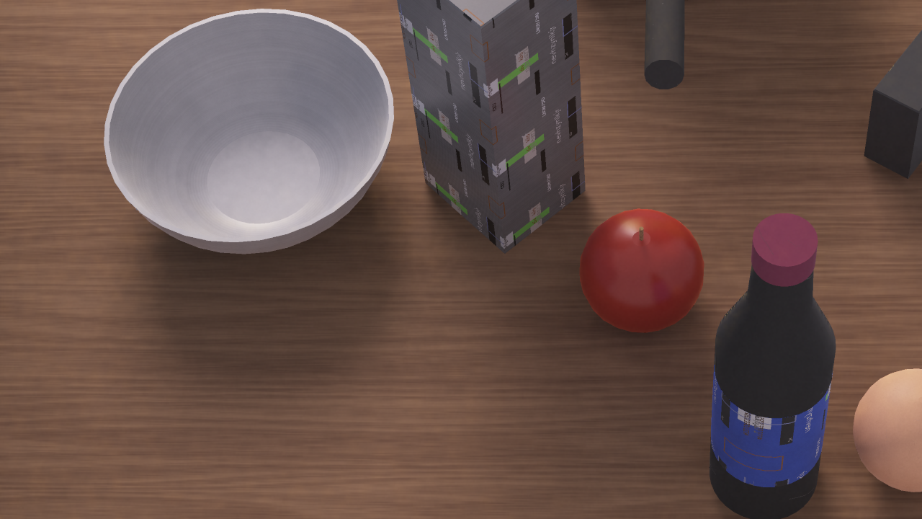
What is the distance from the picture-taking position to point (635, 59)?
1.33 meters

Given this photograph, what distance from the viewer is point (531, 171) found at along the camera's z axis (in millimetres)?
1214

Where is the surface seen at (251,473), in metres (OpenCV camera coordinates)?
(-0.119, 0.122, 1.186)

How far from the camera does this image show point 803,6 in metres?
1.34

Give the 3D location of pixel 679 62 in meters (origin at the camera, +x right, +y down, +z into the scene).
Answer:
(0.120, -0.108, 1.147)

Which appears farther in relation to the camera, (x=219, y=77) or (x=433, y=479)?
(x=219, y=77)

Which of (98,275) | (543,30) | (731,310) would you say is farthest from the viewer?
(98,275)

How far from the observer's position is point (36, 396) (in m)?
1.23

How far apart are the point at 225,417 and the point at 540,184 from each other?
229 mm

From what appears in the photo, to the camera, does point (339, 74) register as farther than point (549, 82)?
Yes

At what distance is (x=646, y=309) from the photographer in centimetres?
117.4

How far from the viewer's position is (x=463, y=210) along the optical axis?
126.5 centimetres

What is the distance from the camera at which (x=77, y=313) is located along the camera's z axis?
125.6cm

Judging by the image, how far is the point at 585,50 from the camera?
4.390 ft

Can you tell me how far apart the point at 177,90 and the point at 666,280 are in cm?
34.3

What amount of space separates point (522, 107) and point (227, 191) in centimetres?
22.6

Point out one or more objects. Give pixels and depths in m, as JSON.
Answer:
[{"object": "bottle", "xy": [772, 378], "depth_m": 1.025}]

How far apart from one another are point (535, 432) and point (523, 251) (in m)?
0.12
